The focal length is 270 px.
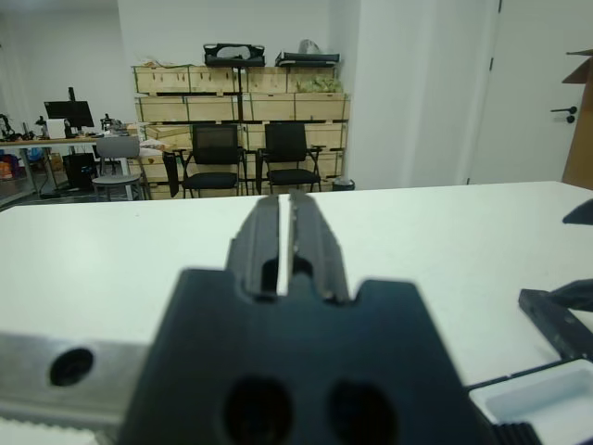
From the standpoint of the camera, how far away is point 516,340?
21.9cm

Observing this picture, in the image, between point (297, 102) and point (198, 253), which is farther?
point (297, 102)

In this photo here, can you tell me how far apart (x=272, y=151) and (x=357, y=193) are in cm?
193.3

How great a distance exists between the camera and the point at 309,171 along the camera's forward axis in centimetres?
259.4

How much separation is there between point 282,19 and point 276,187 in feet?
5.794

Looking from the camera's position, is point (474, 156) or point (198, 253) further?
point (474, 156)

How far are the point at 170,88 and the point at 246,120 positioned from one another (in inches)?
29.55

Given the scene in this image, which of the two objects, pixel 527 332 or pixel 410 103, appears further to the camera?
pixel 410 103

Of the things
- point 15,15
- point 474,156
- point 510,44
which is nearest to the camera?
point 510,44

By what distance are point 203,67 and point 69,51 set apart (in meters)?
2.297

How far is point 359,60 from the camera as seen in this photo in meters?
2.291

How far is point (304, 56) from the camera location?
2513 millimetres

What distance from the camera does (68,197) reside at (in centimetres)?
307.4

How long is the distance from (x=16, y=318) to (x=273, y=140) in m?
2.381

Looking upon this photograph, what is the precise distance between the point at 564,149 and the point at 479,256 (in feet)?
7.195

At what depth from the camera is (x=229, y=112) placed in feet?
8.484

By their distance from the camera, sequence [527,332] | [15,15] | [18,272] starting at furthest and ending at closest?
1. [15,15]
2. [18,272]
3. [527,332]

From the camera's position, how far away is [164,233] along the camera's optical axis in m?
0.448

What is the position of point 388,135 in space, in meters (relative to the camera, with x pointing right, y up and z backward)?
(0.988, 0.802, -2.490)

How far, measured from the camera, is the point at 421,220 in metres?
0.482

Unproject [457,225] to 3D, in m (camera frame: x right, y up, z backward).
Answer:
(0.294, -0.003, -0.454)

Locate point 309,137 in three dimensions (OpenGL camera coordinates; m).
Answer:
(0.293, 0.849, -2.691)

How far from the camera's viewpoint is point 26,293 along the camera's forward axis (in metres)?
0.292
